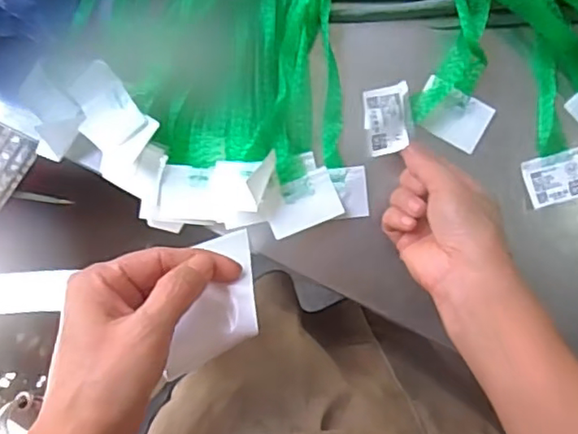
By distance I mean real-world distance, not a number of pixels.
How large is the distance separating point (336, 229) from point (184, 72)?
173 mm

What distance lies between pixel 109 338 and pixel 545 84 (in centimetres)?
38.6

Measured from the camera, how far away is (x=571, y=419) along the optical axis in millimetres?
323

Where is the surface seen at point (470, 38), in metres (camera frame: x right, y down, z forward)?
(0.138, -0.136, 0.453)

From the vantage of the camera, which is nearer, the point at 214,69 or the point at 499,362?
the point at 499,362

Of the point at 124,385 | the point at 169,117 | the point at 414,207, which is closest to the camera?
the point at 124,385

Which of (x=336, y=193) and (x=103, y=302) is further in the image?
(x=336, y=193)

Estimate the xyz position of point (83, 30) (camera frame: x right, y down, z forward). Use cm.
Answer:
(-14.7, -13.3, 43.8)

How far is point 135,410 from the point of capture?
28.4 centimetres

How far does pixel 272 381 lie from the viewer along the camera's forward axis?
403 mm

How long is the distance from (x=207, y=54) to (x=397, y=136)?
0.156m

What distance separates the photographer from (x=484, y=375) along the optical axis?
357 mm

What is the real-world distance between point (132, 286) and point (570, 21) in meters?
0.381

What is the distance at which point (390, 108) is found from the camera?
0.455 metres

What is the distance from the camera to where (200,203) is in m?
0.462

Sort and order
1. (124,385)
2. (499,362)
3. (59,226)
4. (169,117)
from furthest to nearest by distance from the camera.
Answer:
(59,226), (169,117), (499,362), (124,385)

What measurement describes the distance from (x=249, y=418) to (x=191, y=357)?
0.080 meters

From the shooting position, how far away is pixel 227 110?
461 mm

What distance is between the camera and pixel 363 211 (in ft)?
1.577

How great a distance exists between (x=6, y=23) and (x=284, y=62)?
0.644 ft

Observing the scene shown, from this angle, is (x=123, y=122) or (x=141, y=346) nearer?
(x=141, y=346)

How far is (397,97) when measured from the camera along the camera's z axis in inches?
17.91

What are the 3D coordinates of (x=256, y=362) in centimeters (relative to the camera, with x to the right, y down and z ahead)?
(-2.4, 10.6, 43.3)
